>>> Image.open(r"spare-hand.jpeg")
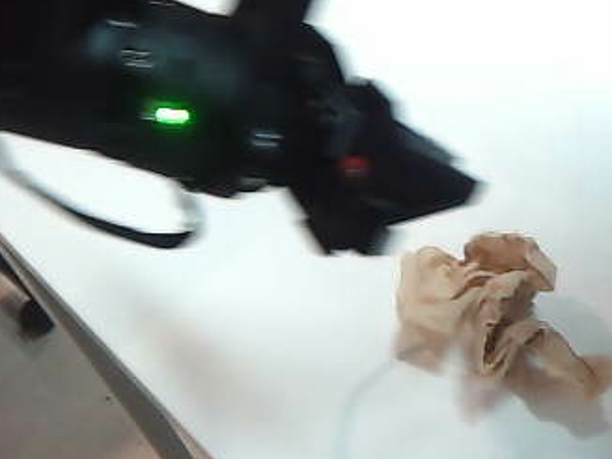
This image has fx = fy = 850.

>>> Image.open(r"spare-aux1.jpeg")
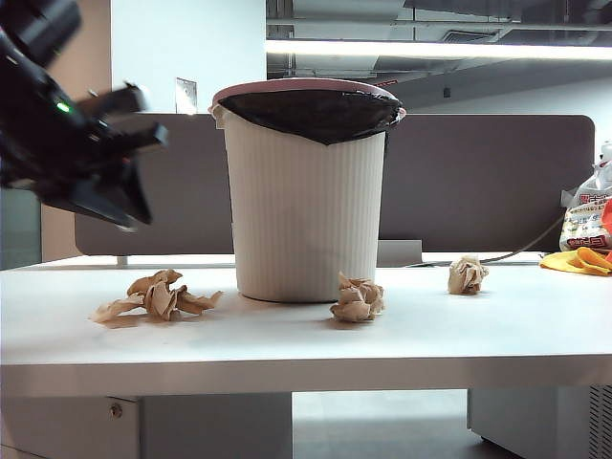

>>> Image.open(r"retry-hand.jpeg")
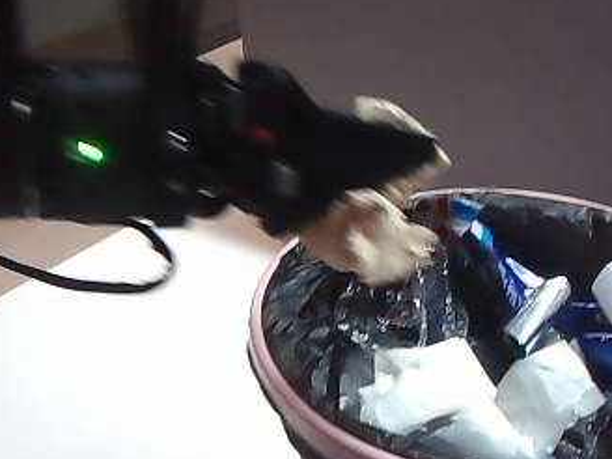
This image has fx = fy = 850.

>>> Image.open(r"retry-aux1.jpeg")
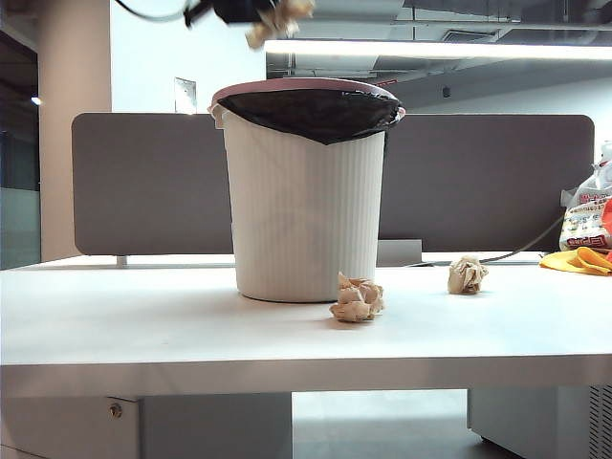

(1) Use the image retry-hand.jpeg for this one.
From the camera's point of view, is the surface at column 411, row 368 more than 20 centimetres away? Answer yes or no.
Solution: yes
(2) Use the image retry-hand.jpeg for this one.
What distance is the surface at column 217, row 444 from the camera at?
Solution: 71.0 centimetres
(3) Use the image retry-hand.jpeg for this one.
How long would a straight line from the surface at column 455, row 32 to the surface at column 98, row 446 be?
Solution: 49.9 centimetres
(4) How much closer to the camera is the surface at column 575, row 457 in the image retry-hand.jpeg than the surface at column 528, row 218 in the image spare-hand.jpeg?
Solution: 12.2 centimetres
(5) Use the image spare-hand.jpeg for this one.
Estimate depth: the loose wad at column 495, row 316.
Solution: 39.7 centimetres
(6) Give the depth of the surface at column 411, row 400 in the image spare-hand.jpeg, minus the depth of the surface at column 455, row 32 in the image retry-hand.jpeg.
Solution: -41.1 centimetres
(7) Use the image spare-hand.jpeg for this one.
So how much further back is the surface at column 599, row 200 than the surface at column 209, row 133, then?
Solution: 18.6 centimetres
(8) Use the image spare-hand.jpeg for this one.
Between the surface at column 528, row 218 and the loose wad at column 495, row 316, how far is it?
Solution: 9.0 centimetres
